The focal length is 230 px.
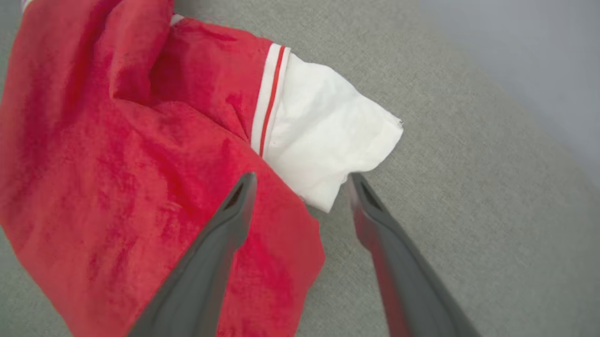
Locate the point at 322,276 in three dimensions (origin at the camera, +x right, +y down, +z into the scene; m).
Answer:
(0.018, 0.086, 0.178)

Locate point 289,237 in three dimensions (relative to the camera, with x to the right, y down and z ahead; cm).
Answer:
(-0.6, 4.4, 14.2)

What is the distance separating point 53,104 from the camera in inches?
6.03

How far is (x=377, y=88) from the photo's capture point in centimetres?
20.7

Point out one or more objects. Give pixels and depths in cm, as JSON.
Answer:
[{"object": "garment", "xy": [117, 154], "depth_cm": 16.4}]

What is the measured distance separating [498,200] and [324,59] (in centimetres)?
20.9

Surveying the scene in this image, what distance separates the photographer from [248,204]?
0.092 m

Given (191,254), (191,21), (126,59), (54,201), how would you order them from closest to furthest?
1. (191,254)
2. (126,59)
3. (54,201)
4. (191,21)

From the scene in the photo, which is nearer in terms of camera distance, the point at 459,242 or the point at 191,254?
the point at 191,254

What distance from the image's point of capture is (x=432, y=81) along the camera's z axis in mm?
222

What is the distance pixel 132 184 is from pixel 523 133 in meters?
0.366

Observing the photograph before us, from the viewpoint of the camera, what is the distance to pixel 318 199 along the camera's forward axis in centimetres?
17.5

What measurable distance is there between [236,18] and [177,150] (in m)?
0.140

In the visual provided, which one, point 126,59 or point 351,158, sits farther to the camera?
point 351,158

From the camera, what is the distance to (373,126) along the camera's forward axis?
196mm

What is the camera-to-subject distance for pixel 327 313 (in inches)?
6.90

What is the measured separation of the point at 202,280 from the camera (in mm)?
63

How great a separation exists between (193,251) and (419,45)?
0.268 m
